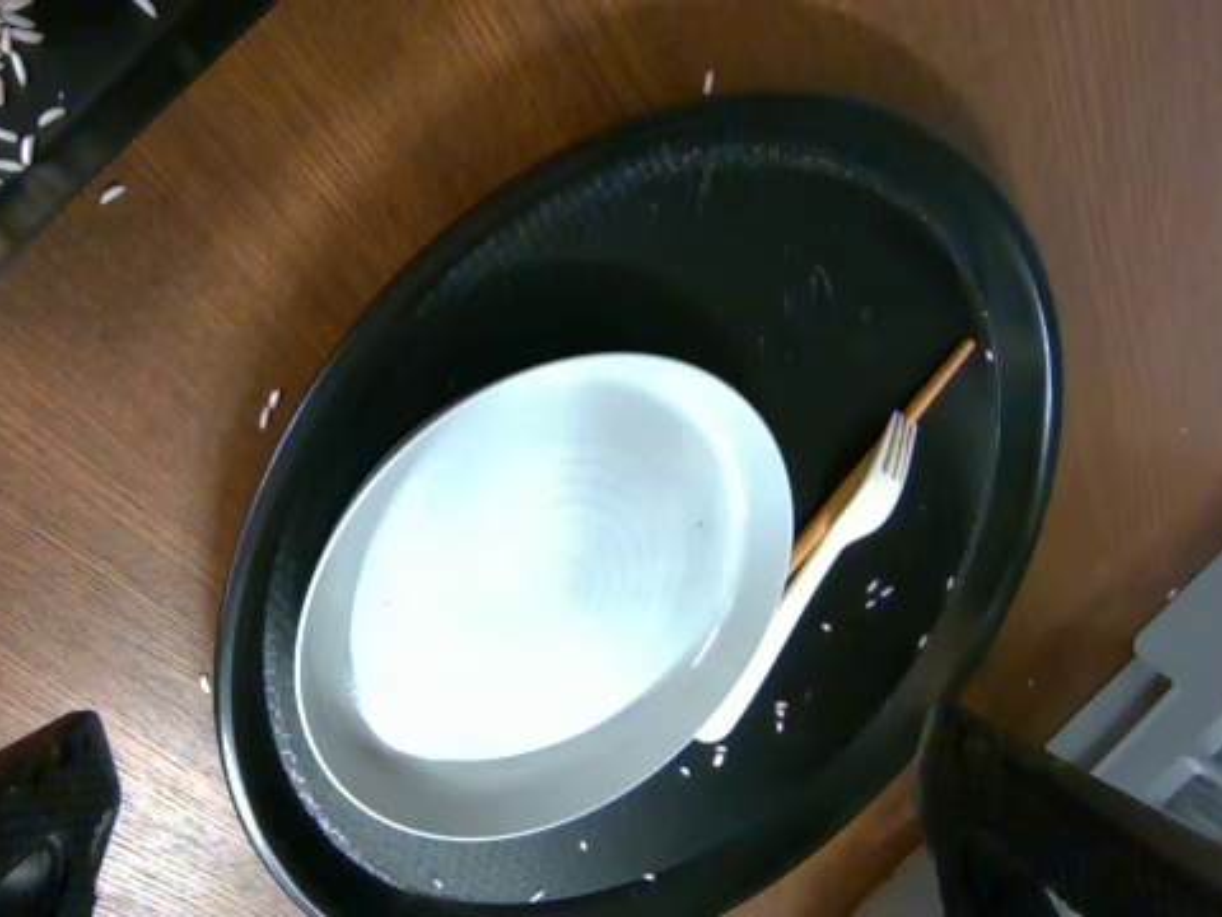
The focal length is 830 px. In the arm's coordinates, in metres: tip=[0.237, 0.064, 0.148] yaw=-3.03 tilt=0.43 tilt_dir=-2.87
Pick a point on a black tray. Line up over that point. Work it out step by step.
Black tray: pixel (770, 240)
Where the gripper would land: (284, 375)
Gap right in the image ≈ 0.162 m
Gap up in the image ≈ 0.030 m
Image right, in the arm's axes = (cos(yaw), sin(yaw)) = (cos(-3.03), sin(-3.03)) = (-0.994, -0.111)
Image up, in the arm's axes = (-sin(yaw), cos(yaw)) = (0.111, -0.994)
Move = gap right × image right + gap up × image up = 0.162 × (-0.994, -0.111) + 0.030 × (0.111, -0.994) = (-0.158, -0.048) m
Goal = tip + move = (0.237, 0.064) + (-0.158, -0.048) = (0.079, 0.016) m
Length of the move = √((-0.158)² + (-0.048)²) = 0.165 m
Lined up before the move (within 0.02 m)? 0.165 ≥ 0.02, so no
